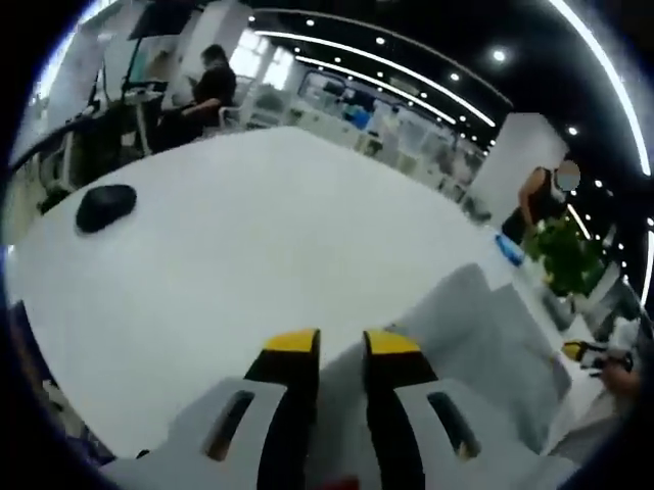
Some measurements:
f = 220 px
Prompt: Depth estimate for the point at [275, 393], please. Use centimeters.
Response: Approximately 6.2 centimeters.

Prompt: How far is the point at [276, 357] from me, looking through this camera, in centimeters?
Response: Somewhere near 8.8 centimeters.

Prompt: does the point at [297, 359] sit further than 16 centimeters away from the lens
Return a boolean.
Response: false

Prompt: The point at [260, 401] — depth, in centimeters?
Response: The camera is 5.5 centimeters from the point at [260, 401].

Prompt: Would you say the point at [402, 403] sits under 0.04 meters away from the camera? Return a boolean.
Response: false

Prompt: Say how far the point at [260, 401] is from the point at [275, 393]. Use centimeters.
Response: About 0.8 centimeters, straight-line.

